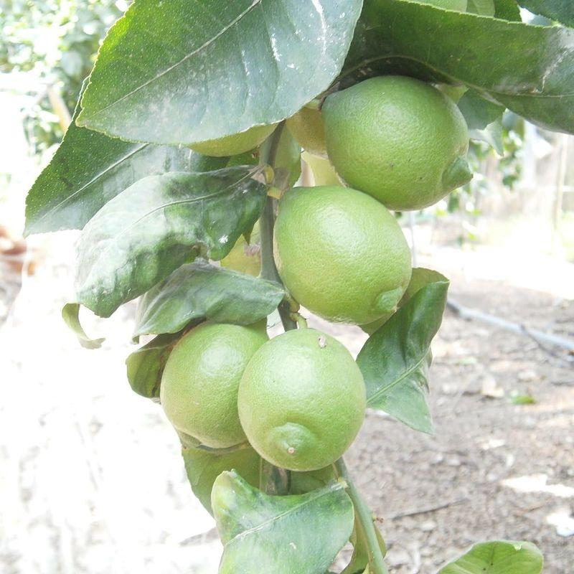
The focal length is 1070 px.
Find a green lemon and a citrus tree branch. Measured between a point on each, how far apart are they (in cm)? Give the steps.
Green lemon: at (397, 140), depth ≈ 46.0 cm
Citrus tree branch: at (269, 231), depth ≈ 50.4 cm
Offset across the image ≈ 6.7 cm
Depth offset = 50.4 − 46.0 = 4.4 cm
Distance = √(offset across the image² + depth offset²) = √(6.7² + 4.4²) = 8.0 cm
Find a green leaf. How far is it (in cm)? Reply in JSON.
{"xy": [97, 176], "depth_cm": 51.4}
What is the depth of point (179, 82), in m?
0.417
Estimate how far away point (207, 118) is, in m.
0.418
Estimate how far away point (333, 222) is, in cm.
45.8
